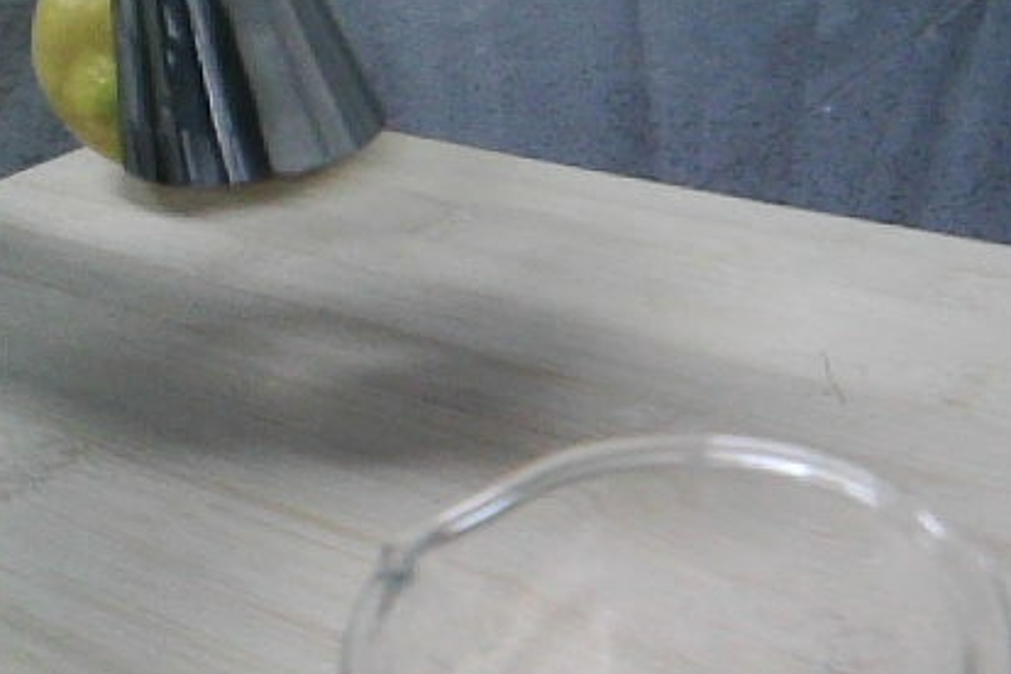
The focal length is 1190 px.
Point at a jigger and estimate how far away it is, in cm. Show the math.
Pixel: (242, 79)
Opposite edges: (118, 49), (342, 35)
Span in pixels = sqrt((342 - 118)**2 + (49 - 35)**2) = 224 px
Physical span ~ 3.4 cm
Depth = focal length * physical span / span in pixels = 1190 * 3.4 / 224 = 18.1 cm
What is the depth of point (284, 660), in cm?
17.6
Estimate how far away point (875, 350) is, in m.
0.244
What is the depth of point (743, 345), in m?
0.248
